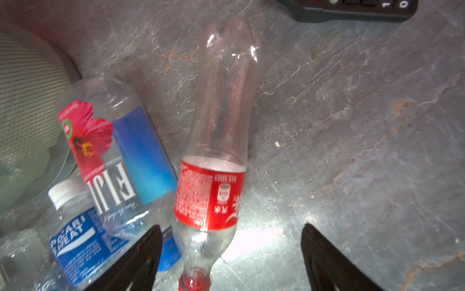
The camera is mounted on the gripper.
(1) Which way, left or right, is the correct direction to pan the camera to centre the calculator?
a: right b: left
Solution: a: right
(2) Suppose a camera move to centre the calculator is too large. Which side of centre will the calculator end up on, left or right?
a: right b: left
Solution: b: left
(3) Suppose the blue-labelled bottle at (110, 134) was accidentally set down in the red-labelled bottle at (212, 175)'s spot. To return it, should it go right or left in this view?
a: left b: right
Solution: a: left
(4) Turn this photo 90° to the right: does the blue-labelled bottle at (110, 134) end up above or below the red-labelled bottle at (212, 175)?
a: above b: below
Solution: a: above
